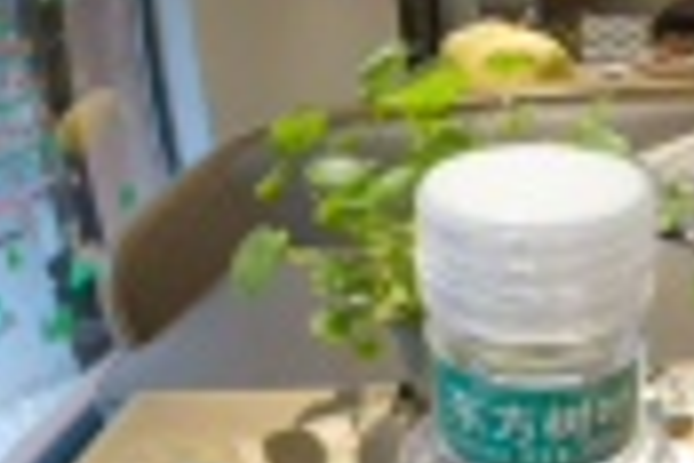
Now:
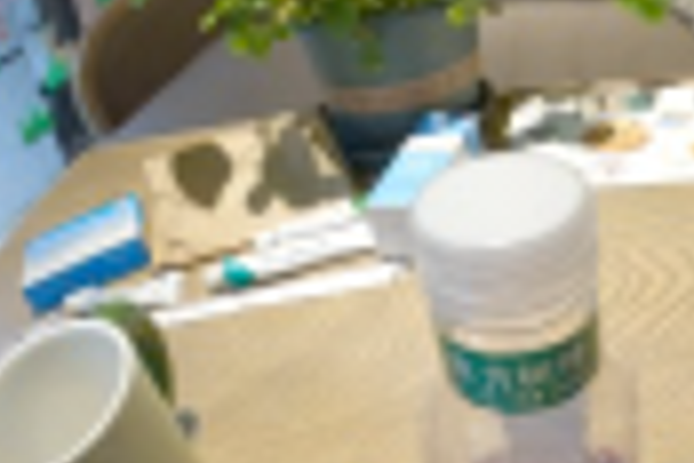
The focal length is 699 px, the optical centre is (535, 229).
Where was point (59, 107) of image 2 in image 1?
[80, 304]
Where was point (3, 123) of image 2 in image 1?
[26, 318]
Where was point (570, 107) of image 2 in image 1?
[647, 393]
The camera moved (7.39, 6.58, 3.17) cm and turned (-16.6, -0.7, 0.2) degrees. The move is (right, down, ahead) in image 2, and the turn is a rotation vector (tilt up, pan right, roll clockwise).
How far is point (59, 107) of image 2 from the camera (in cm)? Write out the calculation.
In image 1: (80, 304)
Lens distortion: too large to triangulate
Depth ≈ 125.6 cm
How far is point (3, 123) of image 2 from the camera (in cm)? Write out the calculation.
In image 1: (26, 318)
Lens distortion: too large to triangulate
Depth ≈ 107.9 cm
